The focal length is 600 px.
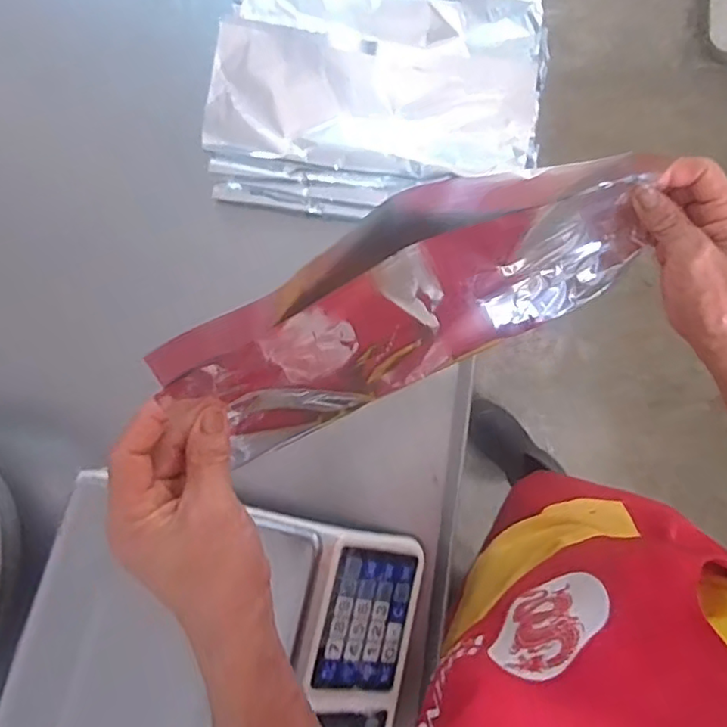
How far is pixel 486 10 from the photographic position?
0.634m

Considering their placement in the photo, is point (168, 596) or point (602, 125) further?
point (602, 125)

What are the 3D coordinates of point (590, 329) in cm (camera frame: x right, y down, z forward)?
(55.5, -8.8, 141.7)

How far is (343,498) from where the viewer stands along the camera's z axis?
0.821m

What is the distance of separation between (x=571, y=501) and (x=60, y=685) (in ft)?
1.616

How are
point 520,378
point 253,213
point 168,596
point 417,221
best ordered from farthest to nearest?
1. point 520,378
2. point 253,213
3. point 417,221
4. point 168,596

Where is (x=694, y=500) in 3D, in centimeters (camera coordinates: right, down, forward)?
(75.0, 30.3, 133.8)

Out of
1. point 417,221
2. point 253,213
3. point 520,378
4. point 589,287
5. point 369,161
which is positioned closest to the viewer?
point 417,221

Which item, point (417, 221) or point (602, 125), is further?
point (602, 125)

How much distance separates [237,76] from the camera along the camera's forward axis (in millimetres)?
635

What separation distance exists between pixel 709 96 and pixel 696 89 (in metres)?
0.042

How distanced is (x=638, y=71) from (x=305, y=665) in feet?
5.338

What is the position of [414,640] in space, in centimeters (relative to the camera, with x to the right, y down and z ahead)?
(5.0, 25.4, 59.0)

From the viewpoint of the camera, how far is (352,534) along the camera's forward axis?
0.557 meters

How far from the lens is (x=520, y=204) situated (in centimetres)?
38.9

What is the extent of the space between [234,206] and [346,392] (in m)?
0.360

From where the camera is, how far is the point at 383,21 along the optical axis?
25.86 inches

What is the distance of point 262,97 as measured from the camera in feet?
2.088

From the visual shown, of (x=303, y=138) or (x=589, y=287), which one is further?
(x=303, y=138)

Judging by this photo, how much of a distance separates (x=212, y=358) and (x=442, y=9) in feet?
1.760

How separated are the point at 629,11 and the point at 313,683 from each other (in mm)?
1772

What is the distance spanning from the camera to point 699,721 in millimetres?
252

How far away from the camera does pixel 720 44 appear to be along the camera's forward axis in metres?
1.479
